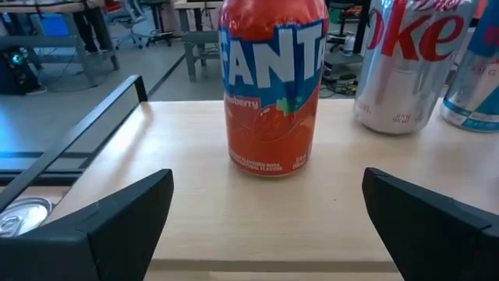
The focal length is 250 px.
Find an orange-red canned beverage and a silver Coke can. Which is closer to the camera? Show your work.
Orange-red canned beverage: pixel (273, 30), depth ≈ 13.0 cm
Silver Coke can: pixel (418, 30), depth ≈ 17.3 cm
Comparison: 13.0 < 17.3
Answer: orange-red canned beverage
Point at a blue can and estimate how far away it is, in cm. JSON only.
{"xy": [470, 106], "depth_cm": 22.1}
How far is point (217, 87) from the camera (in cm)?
279.1
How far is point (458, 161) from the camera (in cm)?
20.2
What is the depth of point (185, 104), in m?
0.291
